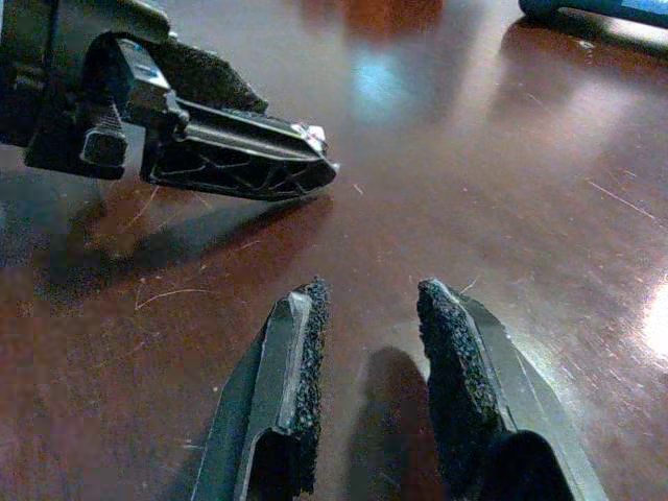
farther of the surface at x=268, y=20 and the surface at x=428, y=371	The surface at x=268, y=20
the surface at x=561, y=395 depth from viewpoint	10.6 centimetres
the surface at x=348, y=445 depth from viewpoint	9.8 centimetres
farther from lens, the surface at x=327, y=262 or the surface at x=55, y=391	The surface at x=327, y=262
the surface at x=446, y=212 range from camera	16.4 centimetres
